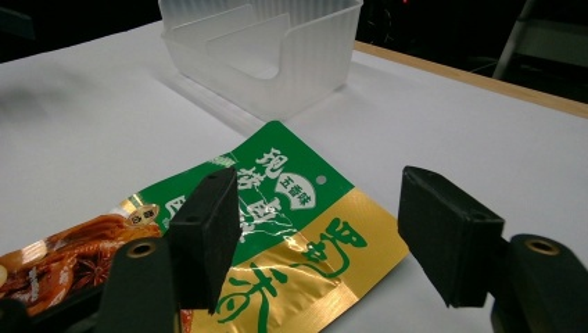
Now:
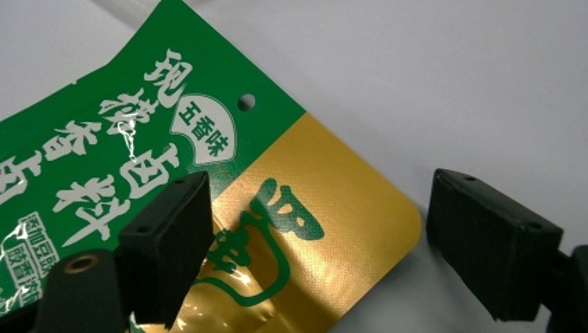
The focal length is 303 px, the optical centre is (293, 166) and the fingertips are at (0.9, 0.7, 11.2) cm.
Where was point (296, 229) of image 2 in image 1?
[352, 242]
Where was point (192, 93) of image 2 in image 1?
[287, 172]
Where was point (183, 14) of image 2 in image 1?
[281, 130]
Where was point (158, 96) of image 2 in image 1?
[266, 172]
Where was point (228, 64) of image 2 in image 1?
[309, 159]
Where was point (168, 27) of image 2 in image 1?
[271, 136]
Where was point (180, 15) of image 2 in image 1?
[279, 131]
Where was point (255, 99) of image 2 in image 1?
[326, 178]
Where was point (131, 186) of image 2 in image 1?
[253, 217]
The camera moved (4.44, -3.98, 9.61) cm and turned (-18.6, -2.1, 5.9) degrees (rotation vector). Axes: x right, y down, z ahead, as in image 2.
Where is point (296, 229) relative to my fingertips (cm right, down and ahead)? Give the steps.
In image 1: (352, 242)
Lens distortion: small
With the camera's turn undone = (352, 242) rotated by (18.6, 2.1, -5.9) degrees = (364, 136)
Parallax in y = 136 − 229 = -93 px
Pixels from centre = 136 − 166 = -30 px
Depth = (focal length × move down − pixels from centre × move ahead) ÷ parallax = (303 × (-3.98) − (-30) × 9.61) ÷ (-93) = (-1205.94 − (-288.3)) ÷ (-93) = -917.64 ÷ (-93) = 9.9 cm
Right of the camera = (x − centre x) × depth ÷ focal length = (296 − 293) × 9.9 ÷ 303 = 0.1 cm
Down from the camera = (y − centre y) × depth ÷ focal length = (229 − 166) × 9.9 ÷ 303 = 2.1 cm
From the fingertips = (right, down, depth) − fingertips = (0.1, 2.1, 9.9) − (0.9, 0.7, 11.2) = (-0.8, 1.4, -1.3) cm
Would the fingertips close on that exact spot? yes
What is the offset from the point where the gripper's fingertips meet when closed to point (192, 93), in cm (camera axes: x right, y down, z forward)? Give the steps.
In image 1: (287, 172)
Lens distortion: small
With the camera's turn undone = (287, 172) rotated by (18.6, 2.1, -5.9) degrees = (294, 71)
Parallax in x = 294 − 192 = 102 px
Pixels from centre = 294 − 293 = 1 px
Depth = (focal length × move right − pixels from centre × move ahead) ÷ parallax = (303 × 4.44 − 1 × 9.61) ÷ 102 = (1345.32 − 9.61) ÷ 102 = 1335.71 ÷ 102 = 13.1 cm
Right of the camera = (x − centre x) × depth ÷ focal length = (192 − 293) × 13.1 ÷ 303 = -4.4 cm
Down from the camera = (y − centre y) × depth ÷ focal length = (93 − 166) × 13.1 ÷ 303 = -3.2 cm
From the fingertips = (right, down, depth) − fingertips = (-4.4, -3.2, 13.1) − (0.9, 0.7, 11.2) = (-5.3, -3.9, 1.9) cm
Would the fingertips close on that exact spot? no
